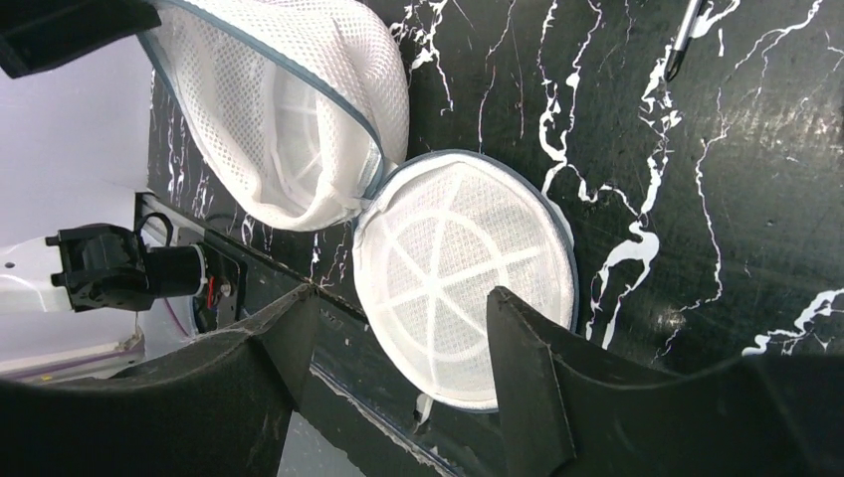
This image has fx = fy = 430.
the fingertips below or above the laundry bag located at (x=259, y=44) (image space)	Below.
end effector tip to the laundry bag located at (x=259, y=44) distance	17.7 centimetres.
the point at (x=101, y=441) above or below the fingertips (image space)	Below.
